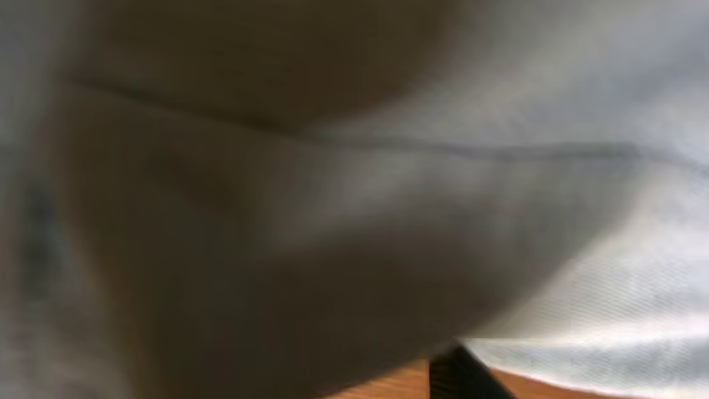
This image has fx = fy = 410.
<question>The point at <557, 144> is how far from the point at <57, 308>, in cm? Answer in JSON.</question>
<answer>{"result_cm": 13.1}</answer>
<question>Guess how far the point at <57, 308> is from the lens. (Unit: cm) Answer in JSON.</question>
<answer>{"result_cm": 10.3}</answer>
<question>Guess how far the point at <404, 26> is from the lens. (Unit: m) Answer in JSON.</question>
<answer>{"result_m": 0.082}</answer>
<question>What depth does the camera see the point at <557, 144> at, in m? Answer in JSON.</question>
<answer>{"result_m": 0.098}</answer>
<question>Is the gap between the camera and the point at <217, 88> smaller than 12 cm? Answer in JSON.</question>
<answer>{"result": true}</answer>
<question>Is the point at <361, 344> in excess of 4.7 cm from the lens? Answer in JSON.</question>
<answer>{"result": true}</answer>
